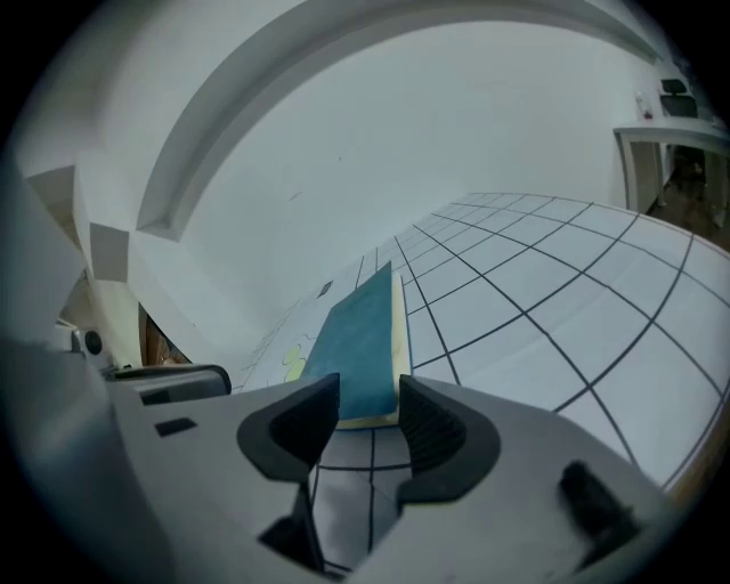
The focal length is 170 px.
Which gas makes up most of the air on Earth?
Nitrogen
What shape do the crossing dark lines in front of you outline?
Squares, in a grid
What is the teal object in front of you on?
It is on a white tabletop marked with dark lines.
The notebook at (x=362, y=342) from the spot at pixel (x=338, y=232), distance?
roughly 17.7 inches
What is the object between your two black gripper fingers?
It is a book or notebook with a teal cover.
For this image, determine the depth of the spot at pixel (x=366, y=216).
roughly 19.7 inches
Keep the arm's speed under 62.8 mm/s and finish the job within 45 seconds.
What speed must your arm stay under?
62.8 mm/s
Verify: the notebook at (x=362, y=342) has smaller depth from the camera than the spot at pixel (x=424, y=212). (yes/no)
yes
